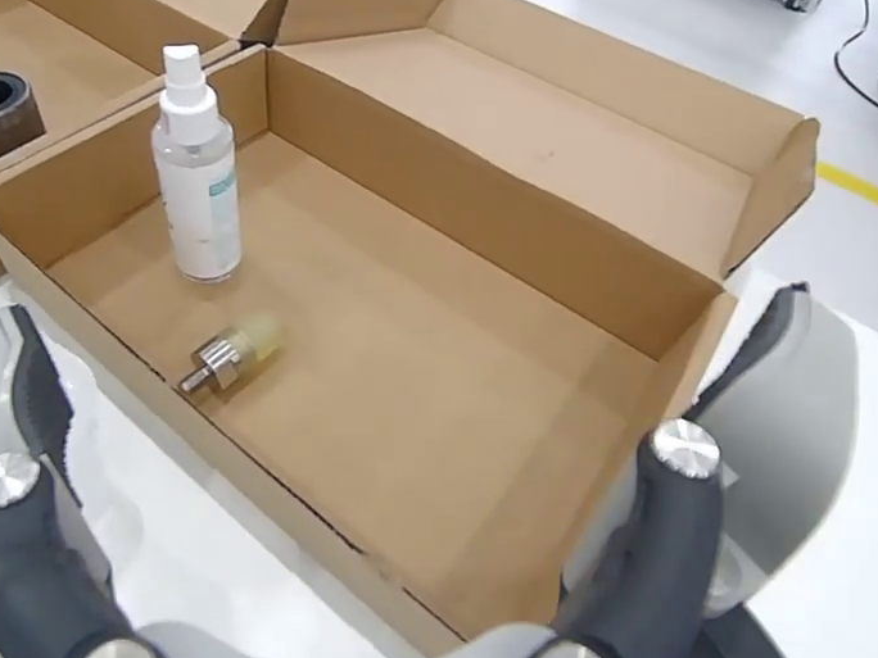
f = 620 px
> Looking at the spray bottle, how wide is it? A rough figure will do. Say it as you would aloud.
four centimetres
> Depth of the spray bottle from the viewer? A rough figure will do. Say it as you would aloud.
thirty centimetres
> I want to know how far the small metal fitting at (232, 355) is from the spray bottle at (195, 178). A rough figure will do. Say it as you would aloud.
nine centimetres
